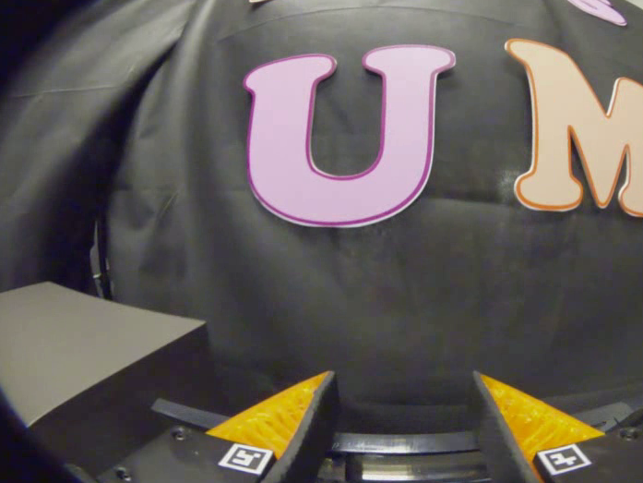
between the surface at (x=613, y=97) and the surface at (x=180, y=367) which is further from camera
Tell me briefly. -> Farther: the surface at (x=613, y=97)
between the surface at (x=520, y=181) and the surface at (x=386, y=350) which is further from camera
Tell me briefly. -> Farther: the surface at (x=386, y=350)
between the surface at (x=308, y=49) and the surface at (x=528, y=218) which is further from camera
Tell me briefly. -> Farther: the surface at (x=308, y=49)
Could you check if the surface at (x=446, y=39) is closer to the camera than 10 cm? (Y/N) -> N
